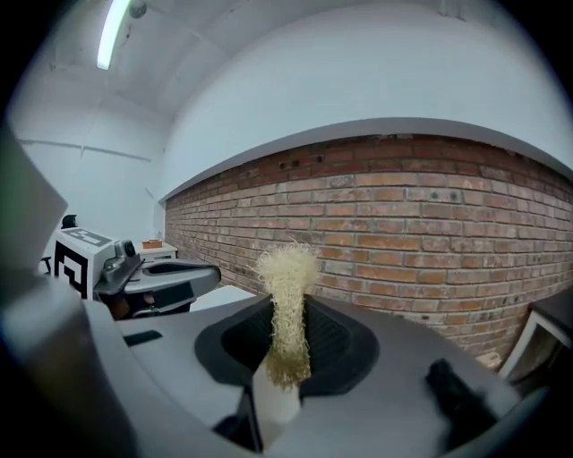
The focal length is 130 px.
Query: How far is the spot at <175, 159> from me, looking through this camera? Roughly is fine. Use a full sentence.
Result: In this image, the depth of the spot at <175, 159> is roughly 1288 millimeters.
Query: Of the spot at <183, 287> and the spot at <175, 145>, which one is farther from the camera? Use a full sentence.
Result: Of the spot at <175, 145> and the spot at <183, 287>, the one with the larger depth is the spot at <175, 145>.
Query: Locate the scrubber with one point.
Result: <287, 294>
